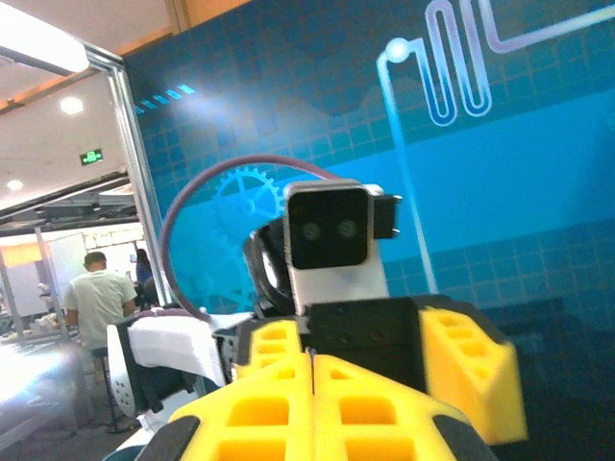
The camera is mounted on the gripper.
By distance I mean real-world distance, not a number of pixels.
### Say how far the spot at [298, 377] is from the spot at [246, 100]. Use a full sentence.
The distance separating the spot at [298, 377] and the spot at [246, 100] is roughly 27.7in.

### distance camera the spot at [376, 213]
Use a full sentence.
Along the camera's viewing axis, the spot at [376, 213] is 7.3in out.

### Using depth, how far is the spot at [44, 389] from the spot at [578, 320]? Tell me briefly.
Straight-line distance, the spot at [44, 389] to the spot at [578, 320]: 150.7in.

### Determine whether the spot at [578, 320] is positioned farther from the camera than the spot at [68, 407]. Yes or no?
No

### Which one's nearer, the spot at [34, 187] or the spot at [246, 100]? Use a full sentence.
Out of the spot at [34, 187] and the spot at [246, 100], closest to the camera is the spot at [246, 100].

### How far off is the spot at [68, 407] from the spot at [376, 213]? Use a full sentence.
The Euclidean distance from the spot at [376, 213] to the spot at [68, 407] measures 148.6in.

